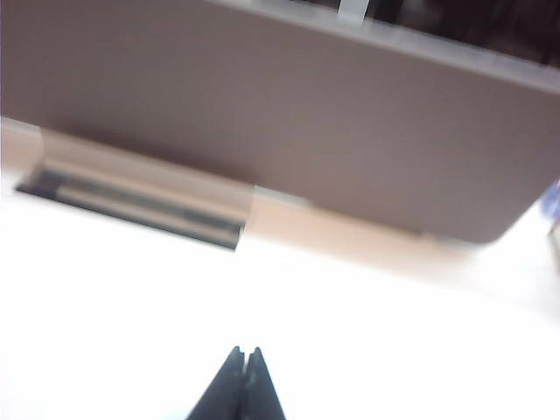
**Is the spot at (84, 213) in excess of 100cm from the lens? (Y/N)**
N

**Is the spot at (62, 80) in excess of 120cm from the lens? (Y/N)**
N

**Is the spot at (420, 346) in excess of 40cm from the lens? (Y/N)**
Y

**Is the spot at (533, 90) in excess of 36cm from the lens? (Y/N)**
Y

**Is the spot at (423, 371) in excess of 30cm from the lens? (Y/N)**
Y

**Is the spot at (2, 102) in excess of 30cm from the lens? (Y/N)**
Y

